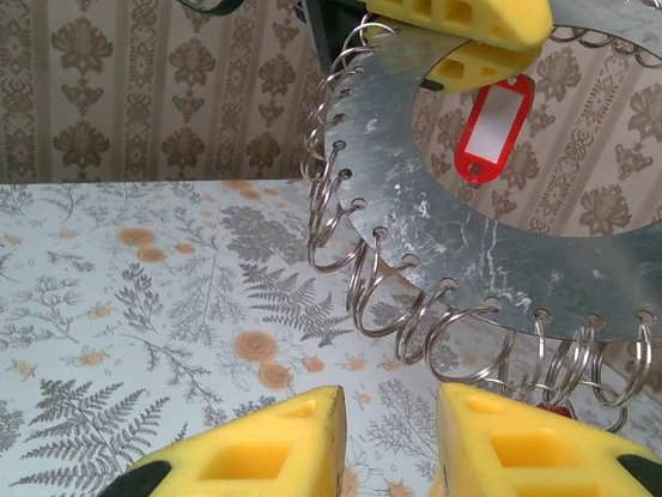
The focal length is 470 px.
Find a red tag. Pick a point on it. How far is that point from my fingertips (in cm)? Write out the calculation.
Where the fingertips would meet: pixel (392, 406), depth ~ 9.3 cm
Red tag: pixel (504, 103), depth ~ 19.2 cm
Forward = object depth - fingertip depth = 19.2 - 9.3 = 9.9 cm
Right of the fingertips ~ 4.7 cm
Down from the fingertips ~ -8.7 cm
Straight-line distance = sqrt(forward**2 + right**2 + down**2) = sqrt(9.9**2 + 4.7**2 + (-8.7)**2) = 14.0 cm
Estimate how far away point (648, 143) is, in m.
0.559
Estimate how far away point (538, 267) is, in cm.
11.3
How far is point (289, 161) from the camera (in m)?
0.895
